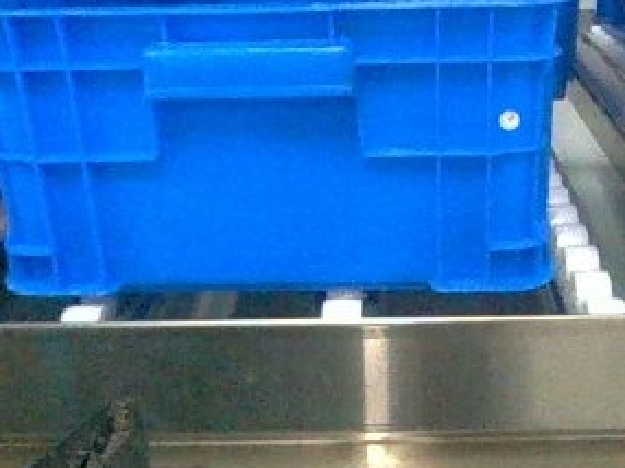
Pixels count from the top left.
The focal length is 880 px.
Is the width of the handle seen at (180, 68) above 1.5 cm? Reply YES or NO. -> YES
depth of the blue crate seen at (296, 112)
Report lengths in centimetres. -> That's 44.7 cm.
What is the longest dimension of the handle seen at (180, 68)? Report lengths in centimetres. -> 10.1 cm or so.
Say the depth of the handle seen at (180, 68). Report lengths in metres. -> I'd say 0.426 m.
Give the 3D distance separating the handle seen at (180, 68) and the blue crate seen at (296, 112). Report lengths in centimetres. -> Looks like 6.1 cm.
